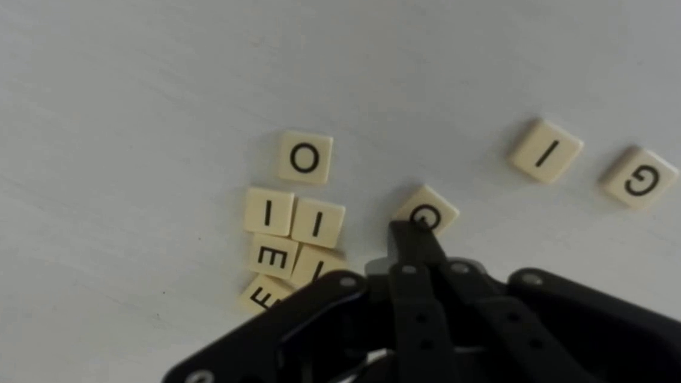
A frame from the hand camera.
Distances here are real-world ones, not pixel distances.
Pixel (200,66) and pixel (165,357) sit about 13.6cm from each other.
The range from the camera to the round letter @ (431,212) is 17.0cm.
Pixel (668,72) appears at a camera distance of 14.9cm.
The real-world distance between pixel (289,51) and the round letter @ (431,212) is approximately 7.9cm.
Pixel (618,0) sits 14.1cm from the camera.
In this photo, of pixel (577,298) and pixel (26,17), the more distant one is pixel (26,17).
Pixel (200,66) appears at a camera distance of 15.4cm.
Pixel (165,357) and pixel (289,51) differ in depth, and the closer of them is pixel (289,51).
